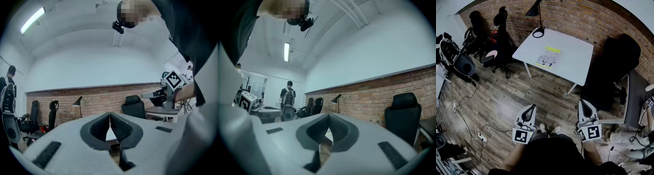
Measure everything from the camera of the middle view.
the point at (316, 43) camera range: 1.67 metres
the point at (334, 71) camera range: 1.26 metres
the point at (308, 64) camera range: 3.00 metres
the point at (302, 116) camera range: 1.74 metres
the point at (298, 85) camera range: 3.26 metres
